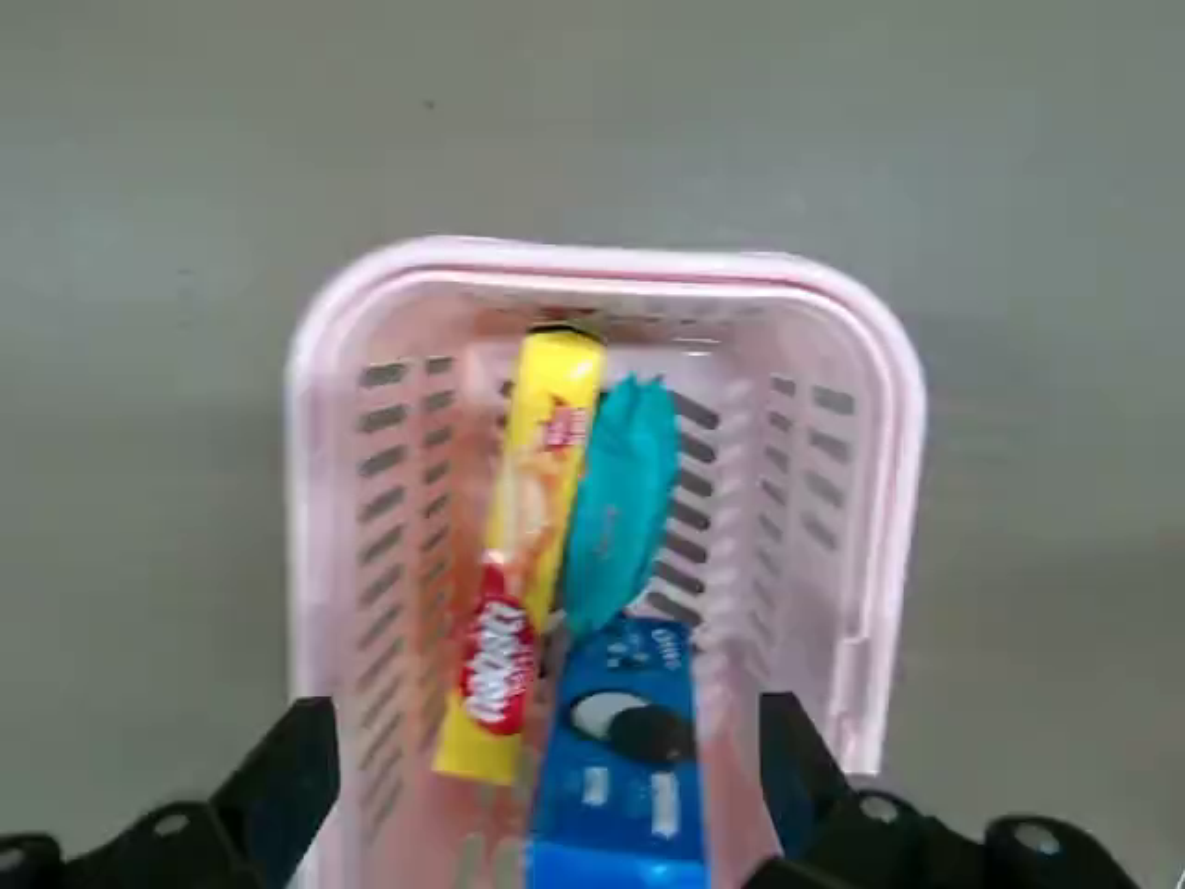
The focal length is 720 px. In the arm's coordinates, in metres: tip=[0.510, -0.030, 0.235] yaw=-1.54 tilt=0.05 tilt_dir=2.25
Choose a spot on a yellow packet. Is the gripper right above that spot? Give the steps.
Yellow packet: at (561, 362)
Where the gripper would land: (595, 507)
Offset right in the image ≈ -0.010 m
Offset up in the image ≈ 0.068 m
Image right, in the arm's axes = (cos(yaw), sin(yaw)) = (cos(-1.54), sin(-1.54)) = (0.031, -1.000)
Image up, in the arm's axes = (-sin(yaw), cos(yaw)) = (1.000, 0.031)
Move = offset right × image right + offset up × image up = -0.010 × (0.031, -1.000) + 0.068 × (1.000, 0.031) = (0.068, 0.012) m
Goal = tip + move = (0.510, -0.030) + (0.068, 0.012) = (0.578, -0.018) m
Length of the move = √(0.068² + 0.012²) = 0.069 m
Lined up (within 0.02 m)? 0.069 ≥ 0.02, so no
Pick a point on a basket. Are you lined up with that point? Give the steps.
Basket: at (791, 375)
Where the gripper would land: (595, 507)
Offset right in the image ≈ 0.087 m
Offset up in the image ≈ 0.061 m
Image right, in the arm's axes = (cos(yaw), sin(yaw)) = (cos(-1.54), sin(-1.54)) = (0.031, -1.000)
Image up, in the arm's axes = (-sin(yaw), cos(yaw)) = (1.000, 0.031)
Move = offset right × image right + offset up × image up = 0.087 × (0.031, -1.000) + 0.061 × (1.000, 0.031) = (0.064, -0.085) m
Goal = tip + move = (0.510, -0.030) + (0.064, -0.085) = (0.574, -0.115) m
Length of the move = √(0.064² + (-0.085)²) = 0.106 m
Lined up (within 0.02 m)? 0.106 ≥ 0.02, so no
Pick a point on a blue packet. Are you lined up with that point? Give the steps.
Blue packet: at (615, 819)
Where the gripper would land: (595, 507)
Offset right in the image ≈ 0.012 m
Offset up in the image ≈ -0.080 m
Image right, in the arm's axes = (cos(yaw), sin(yaw)) = (cos(-1.54), sin(-1.54)) = (0.031, -1.000)
Image up, in the arm's axes = (-sin(yaw), cos(yaw)) = (1.000, 0.031)
Move = offset right × image right + offset up × image up = 0.012 × (0.031, -1.000) + (-0.080) × (1.000, 0.031) = (-0.080, -0.014) m
Goal = tip + move = (0.510, -0.030) + (-0.080, -0.014) = (0.430, -0.044) m
Length of the move = √((-0.080)² + (-0.014)²) = 0.081 m
Lined up (within 0.02 m)? 0.081 ≥ 0.02, so no
